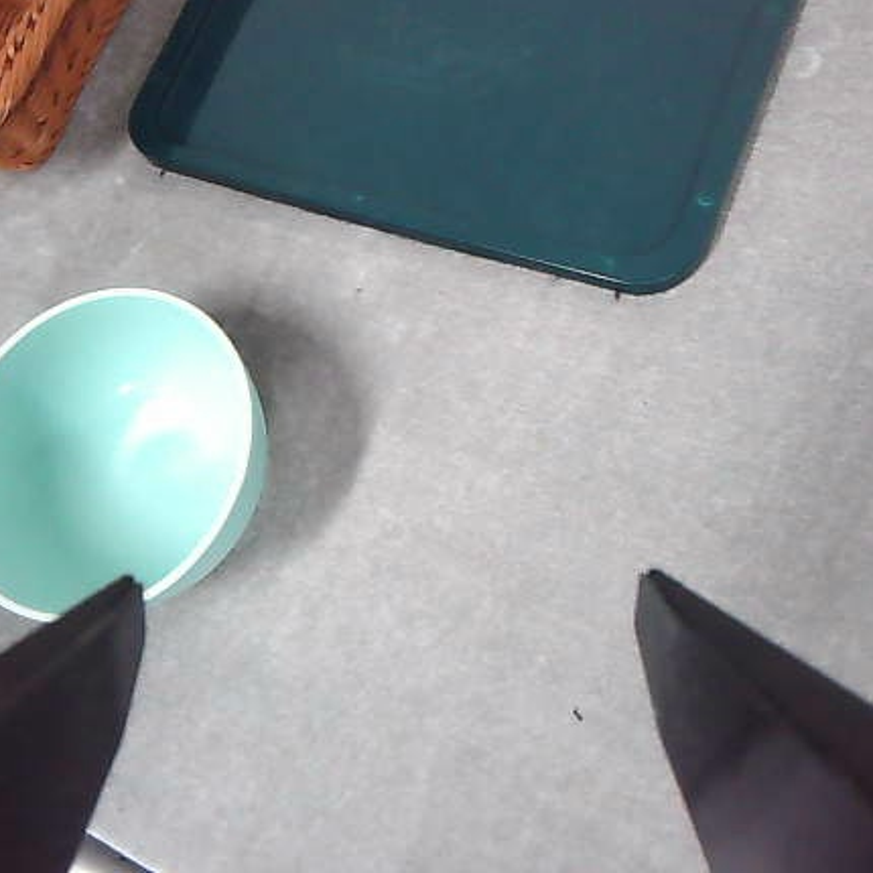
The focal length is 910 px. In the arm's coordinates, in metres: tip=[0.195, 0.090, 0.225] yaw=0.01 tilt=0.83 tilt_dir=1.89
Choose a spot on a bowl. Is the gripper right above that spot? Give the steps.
Bowl: pixel (104, 453)
Where the gripper would land: (581, 712)
Error right in the image ≈ -0.185 m
Error up in the image ≈ 0.101 m
Image right, in the arm's axes = (cos(yaw), sin(yaw)) = (cos(0.01), sin(0.01)) = (1.000, 0.010)
Image up, in the arm's axes = (-sin(yaw), cos(yaw)) = (-0.010, 1.000)
Move = error right × image right + error up × image up = -0.185 × (1.000, 0.010) + 0.101 × (-0.010, 1.000) = (-0.186, 0.099) m
New position = tip + move = (0.195, 0.090) + (-0.186, 0.099) = (0.009, 0.189) m
Length of the move = √((-0.186)² + 0.099²) = 0.211 m
Lined up (within 0.02 m)? 0.211 ≥ 0.02, so no
